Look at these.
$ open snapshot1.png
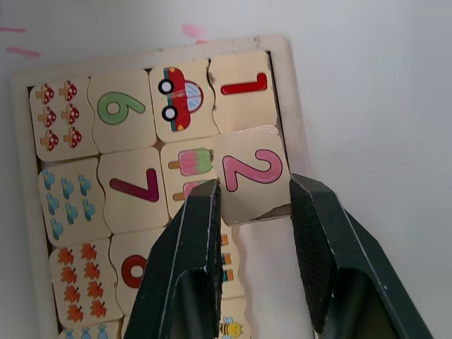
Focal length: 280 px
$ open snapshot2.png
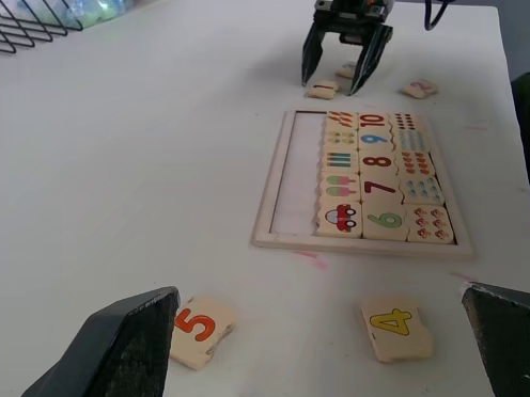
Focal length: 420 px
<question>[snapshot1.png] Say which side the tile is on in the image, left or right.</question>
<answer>left</answer>
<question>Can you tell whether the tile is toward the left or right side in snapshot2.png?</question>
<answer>right</answer>
